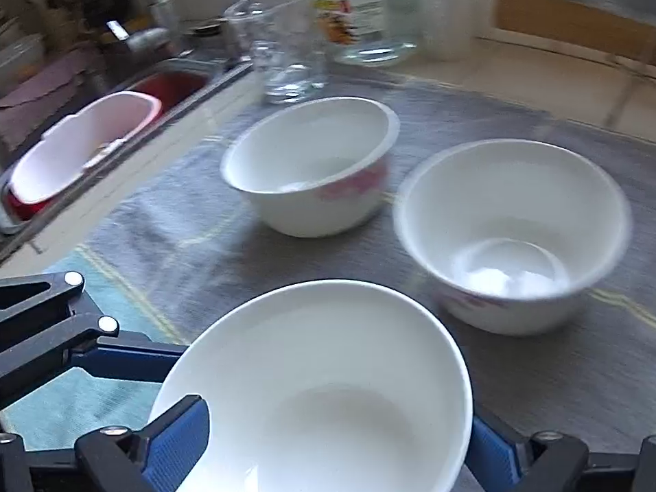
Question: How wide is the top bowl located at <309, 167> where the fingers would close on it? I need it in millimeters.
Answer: 89 mm

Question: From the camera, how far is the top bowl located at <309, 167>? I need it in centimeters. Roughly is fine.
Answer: 35 cm

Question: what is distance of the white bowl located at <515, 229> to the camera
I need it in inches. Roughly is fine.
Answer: 11 in

